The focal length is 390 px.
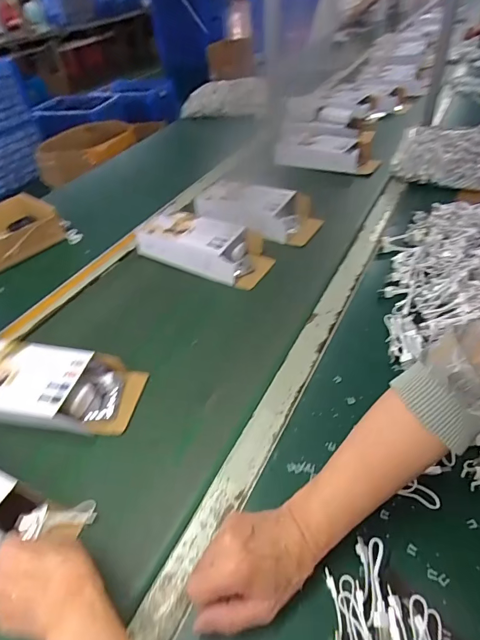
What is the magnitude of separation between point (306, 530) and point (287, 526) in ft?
0.054

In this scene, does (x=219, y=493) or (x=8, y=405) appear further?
(x=8, y=405)

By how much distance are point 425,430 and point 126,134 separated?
2344 mm

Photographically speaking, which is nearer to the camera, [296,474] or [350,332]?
[296,474]

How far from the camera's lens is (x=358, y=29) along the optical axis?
2260 millimetres

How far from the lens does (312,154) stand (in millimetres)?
930

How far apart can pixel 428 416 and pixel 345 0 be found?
249.2cm

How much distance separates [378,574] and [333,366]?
239 mm

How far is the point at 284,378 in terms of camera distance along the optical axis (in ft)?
1.685

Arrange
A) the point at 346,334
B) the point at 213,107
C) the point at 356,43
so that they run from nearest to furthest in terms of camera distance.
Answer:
1. the point at 346,334
2. the point at 213,107
3. the point at 356,43

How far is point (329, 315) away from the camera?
58.9 centimetres

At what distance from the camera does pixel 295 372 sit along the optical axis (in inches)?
20.51

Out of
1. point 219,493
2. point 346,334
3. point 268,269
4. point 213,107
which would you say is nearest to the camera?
point 219,493

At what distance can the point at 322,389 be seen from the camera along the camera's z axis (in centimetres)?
49.2

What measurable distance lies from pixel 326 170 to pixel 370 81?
0.637 metres

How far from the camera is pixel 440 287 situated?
0.546m

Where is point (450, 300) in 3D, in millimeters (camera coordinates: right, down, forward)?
(286, -27, 526)

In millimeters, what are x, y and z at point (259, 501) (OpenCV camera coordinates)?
(20, 191, 407)

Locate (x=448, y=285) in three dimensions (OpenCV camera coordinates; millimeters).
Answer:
(290, -48, 538)

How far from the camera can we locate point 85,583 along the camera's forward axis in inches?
11.75

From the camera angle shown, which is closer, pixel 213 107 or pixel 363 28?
pixel 213 107

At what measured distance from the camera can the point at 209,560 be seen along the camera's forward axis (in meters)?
0.325

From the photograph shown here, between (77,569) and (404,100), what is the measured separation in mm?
1432
